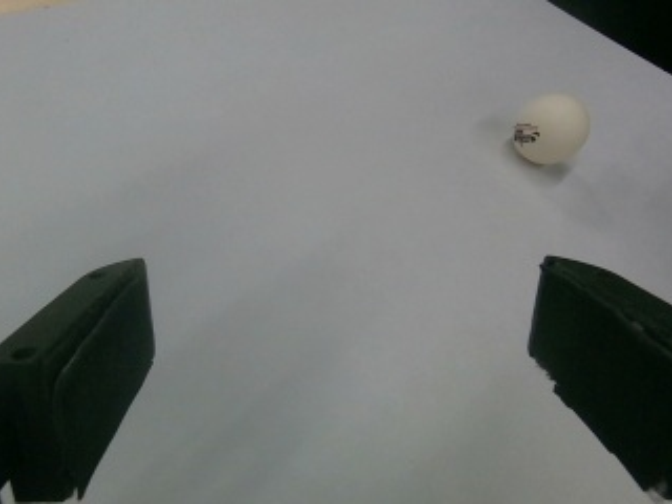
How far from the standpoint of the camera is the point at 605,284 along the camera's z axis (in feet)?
0.25

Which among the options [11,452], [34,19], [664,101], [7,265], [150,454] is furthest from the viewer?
[664,101]

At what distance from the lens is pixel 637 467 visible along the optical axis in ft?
0.21

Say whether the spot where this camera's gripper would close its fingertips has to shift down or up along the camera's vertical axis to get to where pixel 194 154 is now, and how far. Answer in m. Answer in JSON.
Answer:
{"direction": "up", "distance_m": 0.057}

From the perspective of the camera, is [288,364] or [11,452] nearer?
[11,452]

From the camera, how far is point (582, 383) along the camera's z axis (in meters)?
0.07

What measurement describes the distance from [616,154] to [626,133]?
1.30 inches

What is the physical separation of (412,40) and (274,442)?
0.29m

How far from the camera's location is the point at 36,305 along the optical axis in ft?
0.53

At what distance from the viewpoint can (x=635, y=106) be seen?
0.36m

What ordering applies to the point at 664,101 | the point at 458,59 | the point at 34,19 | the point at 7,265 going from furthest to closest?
the point at 664,101
the point at 458,59
the point at 34,19
the point at 7,265

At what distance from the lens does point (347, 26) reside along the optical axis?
12.95 inches

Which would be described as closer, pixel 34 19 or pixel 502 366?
pixel 502 366

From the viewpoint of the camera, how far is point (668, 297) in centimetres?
25.0

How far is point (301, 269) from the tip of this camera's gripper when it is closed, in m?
0.09

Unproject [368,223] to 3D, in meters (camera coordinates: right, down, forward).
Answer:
(0.015, -0.014, 0.227)

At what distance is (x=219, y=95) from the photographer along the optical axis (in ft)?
0.83

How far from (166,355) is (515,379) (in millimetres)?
143

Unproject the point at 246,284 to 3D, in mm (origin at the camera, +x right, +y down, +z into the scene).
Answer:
(-38, 14, 190)

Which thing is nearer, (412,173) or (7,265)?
(7,265)

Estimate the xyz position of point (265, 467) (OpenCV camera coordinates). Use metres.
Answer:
(-0.024, 0.073, 0.153)

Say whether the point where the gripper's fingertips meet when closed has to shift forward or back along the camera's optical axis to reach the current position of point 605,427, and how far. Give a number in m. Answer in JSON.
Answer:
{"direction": "back", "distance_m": 0.045}

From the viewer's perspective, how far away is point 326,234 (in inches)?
8.54

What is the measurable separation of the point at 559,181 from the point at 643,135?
0.11m

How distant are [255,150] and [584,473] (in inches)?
7.96

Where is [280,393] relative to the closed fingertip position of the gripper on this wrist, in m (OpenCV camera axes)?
(-0.020, 0.045, 0.054)

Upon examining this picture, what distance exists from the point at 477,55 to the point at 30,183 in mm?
311
